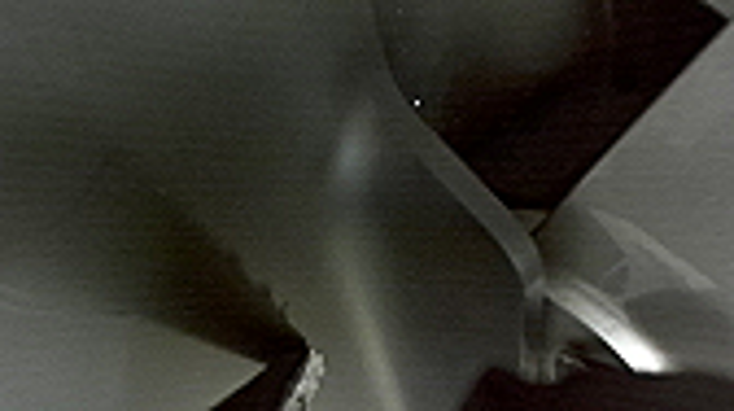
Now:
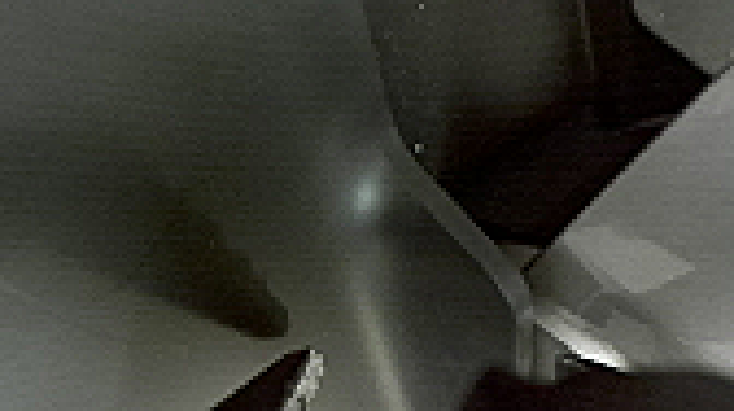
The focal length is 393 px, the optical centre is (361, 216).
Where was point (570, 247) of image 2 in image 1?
[588, 212]
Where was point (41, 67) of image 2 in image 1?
out of view
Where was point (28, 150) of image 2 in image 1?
out of view
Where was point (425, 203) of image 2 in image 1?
[423, 156]
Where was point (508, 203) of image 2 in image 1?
[517, 168]
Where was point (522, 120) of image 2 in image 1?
[532, 81]
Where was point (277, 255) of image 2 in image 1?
[247, 214]
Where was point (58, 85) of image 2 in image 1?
out of view
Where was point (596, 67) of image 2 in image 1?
[615, 26]
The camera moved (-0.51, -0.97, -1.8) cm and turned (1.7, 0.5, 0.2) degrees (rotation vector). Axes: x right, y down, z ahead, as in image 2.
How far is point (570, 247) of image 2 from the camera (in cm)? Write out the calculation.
Same point in image 1: (588, 212)
Lens distortion: small
With the camera's turn undone = (588, 212) rotated by (-1.7, -0.5, -0.2) degrees = (583, 223)
Disparity in y = 223 − 247 = -24 px
Pixels from centre = 223 − 216 = 7 px
Depth = (focal length × move down − pixels from centre × move ahead) ÷ disparity = (393 × (-0.97) − 7 × (-1.8)) ÷ (-24) = (-381.21 − (-12.6)) ÷ (-24) = -368.61 ÷ (-24) = 15.4 cm
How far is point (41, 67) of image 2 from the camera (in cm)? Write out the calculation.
Same point in image 1: out of view, so can't triangulate
Depth by eye ≈ 8.1 cm
